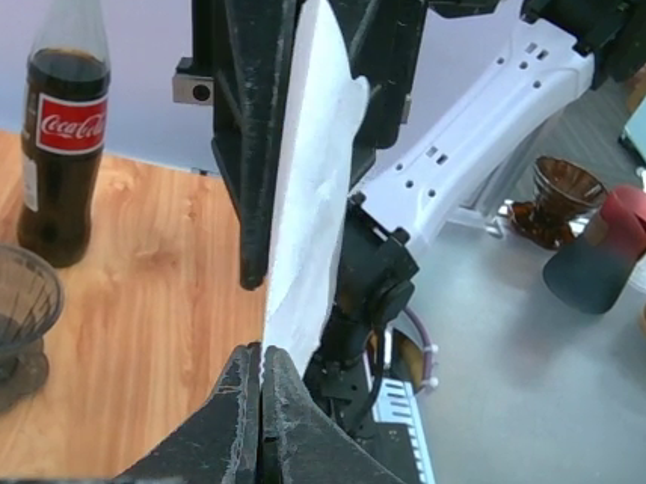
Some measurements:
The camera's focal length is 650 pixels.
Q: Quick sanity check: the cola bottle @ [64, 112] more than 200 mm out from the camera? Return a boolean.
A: True
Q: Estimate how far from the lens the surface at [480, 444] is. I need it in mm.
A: 578 mm.
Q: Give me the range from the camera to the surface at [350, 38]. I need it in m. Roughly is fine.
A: 0.16 m.
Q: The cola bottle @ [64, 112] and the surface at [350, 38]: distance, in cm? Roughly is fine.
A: 37 cm.
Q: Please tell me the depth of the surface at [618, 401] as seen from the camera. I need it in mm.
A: 689 mm.
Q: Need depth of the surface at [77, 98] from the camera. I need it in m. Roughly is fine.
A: 0.47 m.
